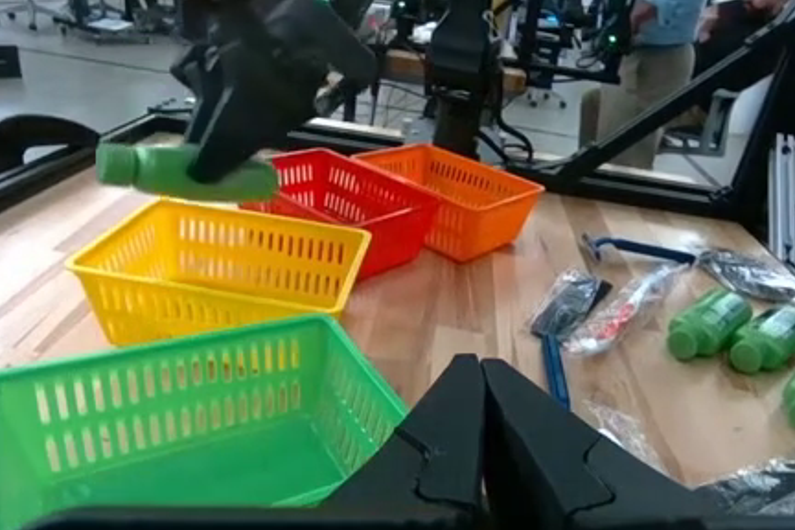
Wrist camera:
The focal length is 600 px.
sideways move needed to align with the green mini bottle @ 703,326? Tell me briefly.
Probably 8.4 inches to the right.
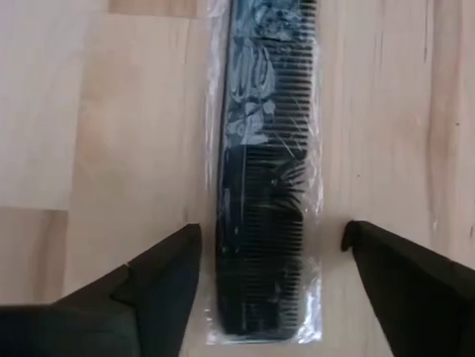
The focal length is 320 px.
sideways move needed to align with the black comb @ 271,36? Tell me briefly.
Probably 0.2 inches to the left.
